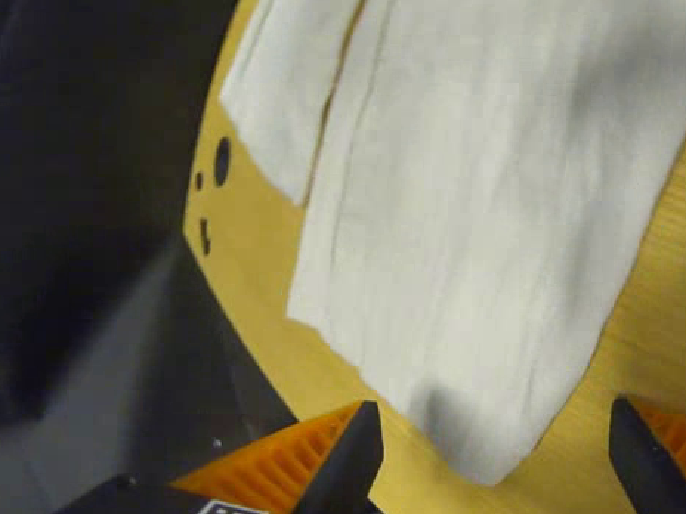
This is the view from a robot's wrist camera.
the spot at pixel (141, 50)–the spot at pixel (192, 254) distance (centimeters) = 28.5
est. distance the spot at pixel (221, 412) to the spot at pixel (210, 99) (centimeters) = 43.7
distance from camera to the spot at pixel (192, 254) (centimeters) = 59.7
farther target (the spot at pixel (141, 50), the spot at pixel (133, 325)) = spot at pixel (133, 325)
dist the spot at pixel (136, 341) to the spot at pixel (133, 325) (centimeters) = 2.3
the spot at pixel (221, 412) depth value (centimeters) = 58.4
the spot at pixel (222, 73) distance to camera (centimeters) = 51.1
